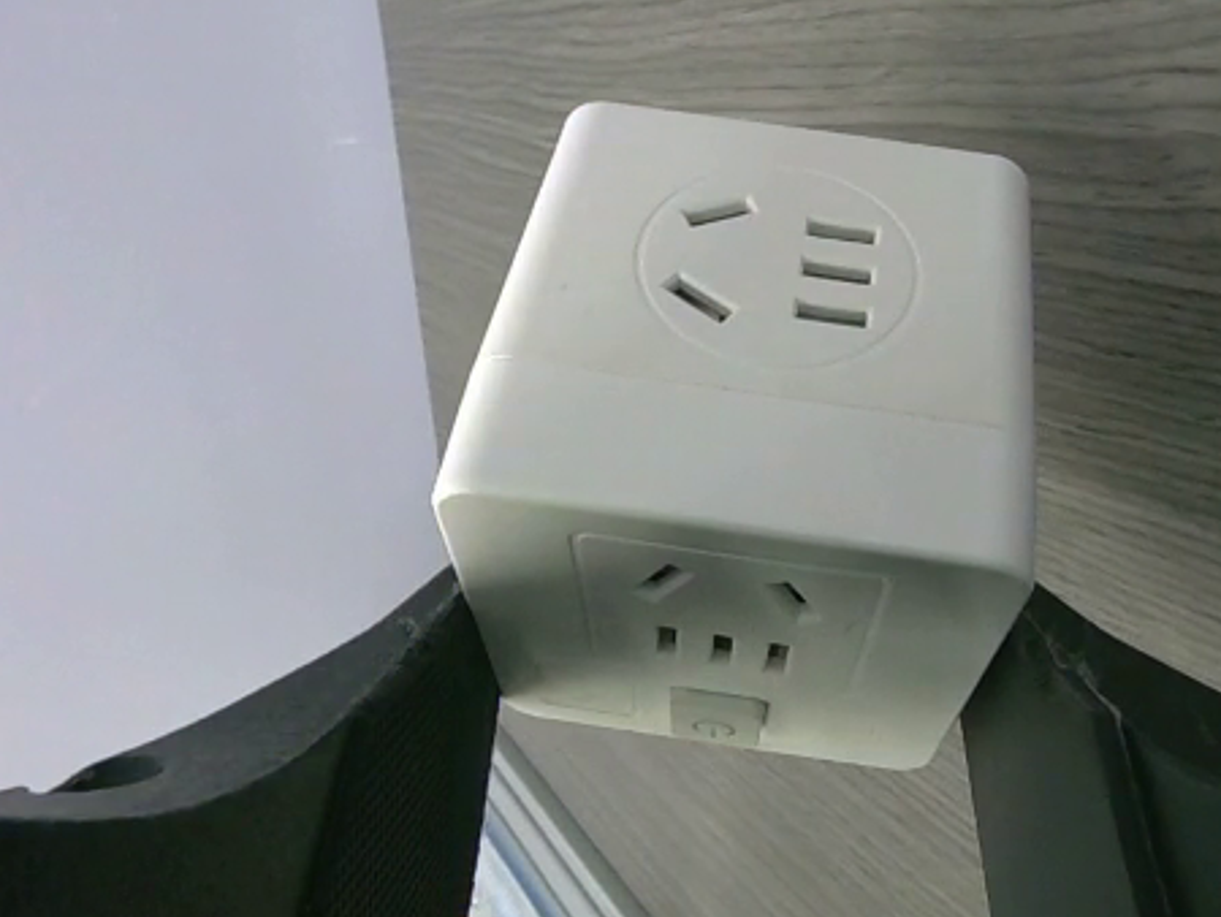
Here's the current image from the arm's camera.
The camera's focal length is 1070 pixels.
[request] Find the true width of the white cube adapter at (763, 421).
[reply] Roughly 5.6 centimeters.
[request] Checking: how far is the white cube adapter at (763, 421) from my camera right now?
[reply] Roughly 10.3 centimeters.
